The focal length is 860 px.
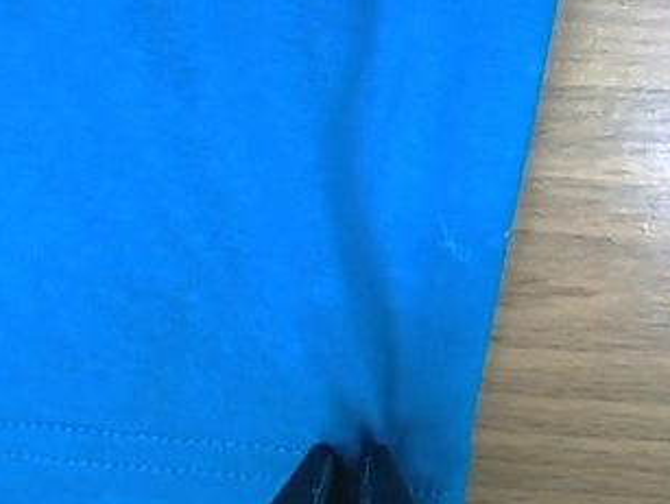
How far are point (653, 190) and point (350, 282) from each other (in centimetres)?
4.8

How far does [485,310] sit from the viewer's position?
0.437 ft

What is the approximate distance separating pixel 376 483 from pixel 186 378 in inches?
1.67

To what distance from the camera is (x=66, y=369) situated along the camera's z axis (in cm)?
15.2

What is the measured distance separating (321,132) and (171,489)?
7.4 centimetres

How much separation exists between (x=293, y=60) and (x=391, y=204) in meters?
0.025

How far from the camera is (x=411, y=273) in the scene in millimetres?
135

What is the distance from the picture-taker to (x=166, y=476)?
15.7 centimetres

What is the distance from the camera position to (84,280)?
0.145 m

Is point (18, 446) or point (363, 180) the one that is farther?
point (18, 446)

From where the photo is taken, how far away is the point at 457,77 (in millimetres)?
122

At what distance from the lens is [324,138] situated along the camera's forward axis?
0.426ft

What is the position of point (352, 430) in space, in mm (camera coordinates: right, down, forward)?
(3, 31, 147)

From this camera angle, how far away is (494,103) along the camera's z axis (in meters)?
0.122

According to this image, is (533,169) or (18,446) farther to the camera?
(18,446)

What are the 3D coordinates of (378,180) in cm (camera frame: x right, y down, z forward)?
(0.7, -1.1, 13.1)

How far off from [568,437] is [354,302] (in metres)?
0.044

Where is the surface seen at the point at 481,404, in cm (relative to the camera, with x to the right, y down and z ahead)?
(2.5, 2.6, 14.3)

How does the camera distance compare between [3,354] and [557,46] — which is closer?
[557,46]

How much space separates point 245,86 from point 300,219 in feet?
0.070

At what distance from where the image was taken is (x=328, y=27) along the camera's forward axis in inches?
4.90
